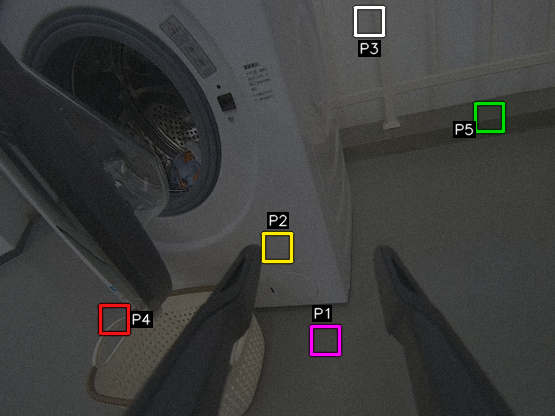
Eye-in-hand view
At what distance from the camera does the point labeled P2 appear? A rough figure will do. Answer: 52 cm
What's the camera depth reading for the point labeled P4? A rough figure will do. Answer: 83 cm
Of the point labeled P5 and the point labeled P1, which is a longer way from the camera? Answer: the point labeled P5
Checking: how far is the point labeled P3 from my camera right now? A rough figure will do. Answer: 95 cm
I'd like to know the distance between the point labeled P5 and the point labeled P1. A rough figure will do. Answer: 97 cm
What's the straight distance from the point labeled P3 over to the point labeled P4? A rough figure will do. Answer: 124 cm
